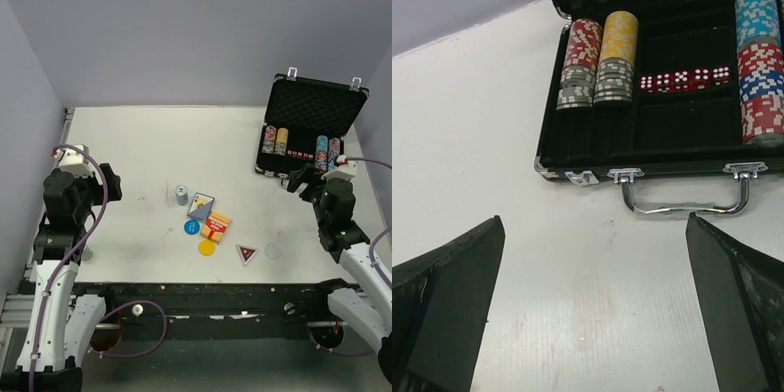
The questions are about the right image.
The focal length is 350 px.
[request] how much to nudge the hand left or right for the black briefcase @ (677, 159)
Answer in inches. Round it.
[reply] Close to 3 in to the right.
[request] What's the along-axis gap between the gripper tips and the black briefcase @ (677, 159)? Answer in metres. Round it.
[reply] Around 0.13 m to go.
